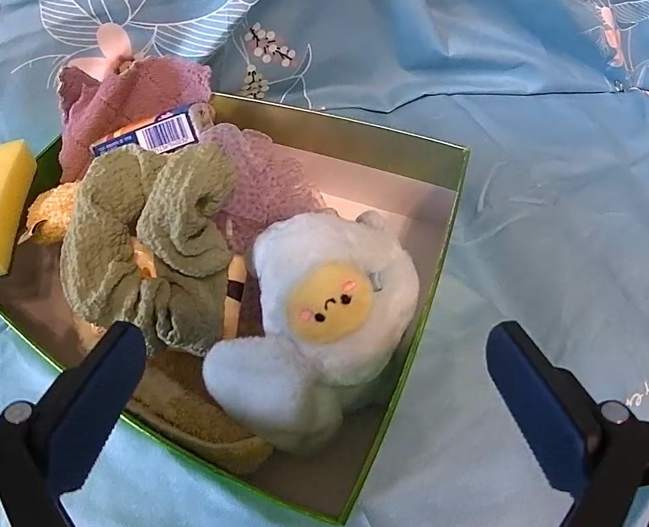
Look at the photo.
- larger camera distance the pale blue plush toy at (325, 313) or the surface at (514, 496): the surface at (514, 496)
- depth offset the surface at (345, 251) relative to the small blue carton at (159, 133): -8 cm
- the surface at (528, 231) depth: 28 cm
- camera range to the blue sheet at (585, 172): 30 cm
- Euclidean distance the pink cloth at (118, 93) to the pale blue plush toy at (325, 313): 21 cm
